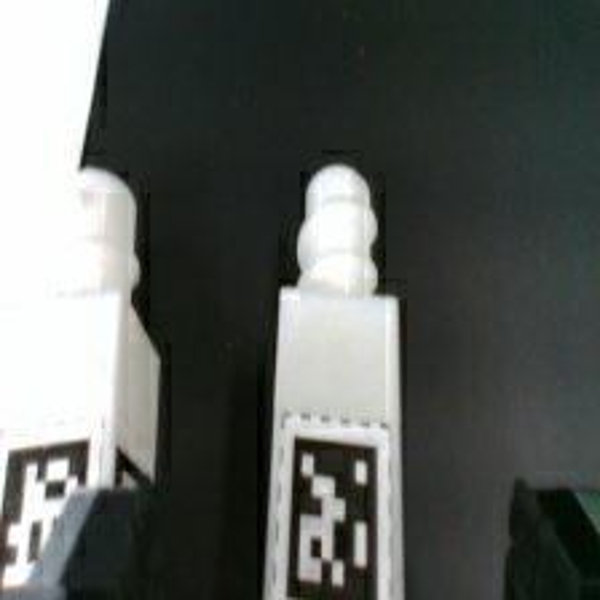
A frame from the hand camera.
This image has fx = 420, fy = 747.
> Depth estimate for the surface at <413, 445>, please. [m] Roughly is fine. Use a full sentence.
The estimated depth of the surface at <413, 445> from the camera is 0.13 metres.
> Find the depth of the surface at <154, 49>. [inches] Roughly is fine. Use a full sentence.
The estimated depth of the surface at <154, 49> from the camera is 7 inches.
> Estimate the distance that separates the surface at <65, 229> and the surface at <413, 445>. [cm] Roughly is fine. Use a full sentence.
Measured point to point, the surface at <65, 229> and the surface at <413, 445> are 11 centimetres apart.
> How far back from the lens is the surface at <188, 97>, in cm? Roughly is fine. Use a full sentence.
From the lens, the surface at <188, 97> is about 16 centimetres away.
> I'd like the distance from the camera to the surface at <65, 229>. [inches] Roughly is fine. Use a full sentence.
From where the picture was taken, the surface at <65, 229> is about 5 inches away.
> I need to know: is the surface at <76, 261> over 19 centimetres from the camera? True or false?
False.
